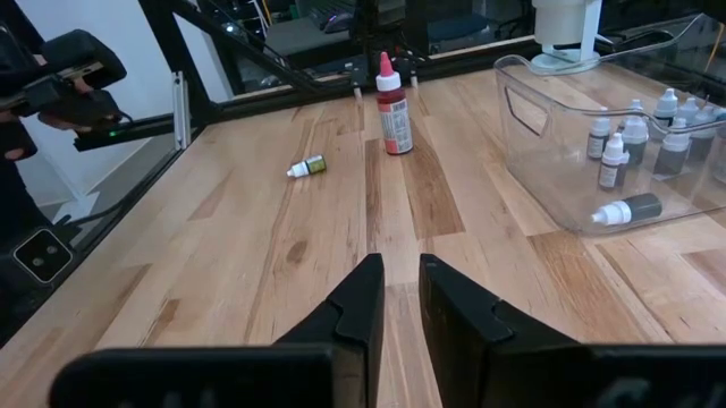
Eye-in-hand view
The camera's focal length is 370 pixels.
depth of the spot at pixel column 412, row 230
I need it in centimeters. Approx. 33.4 centimeters
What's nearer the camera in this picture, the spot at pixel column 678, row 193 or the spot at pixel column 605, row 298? The spot at pixel column 605, row 298
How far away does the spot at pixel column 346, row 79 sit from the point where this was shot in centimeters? Approx. 72.5 centimeters
